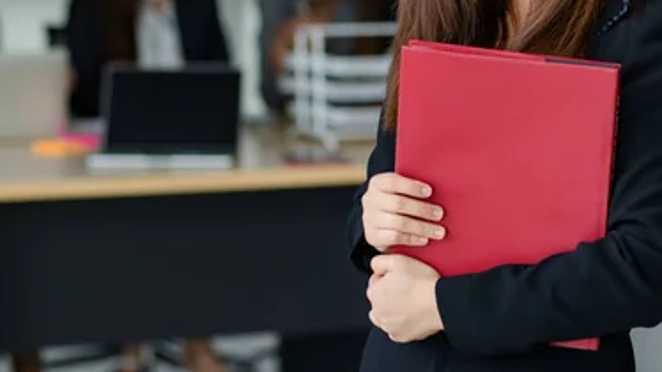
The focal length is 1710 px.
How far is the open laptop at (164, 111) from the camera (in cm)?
395.5
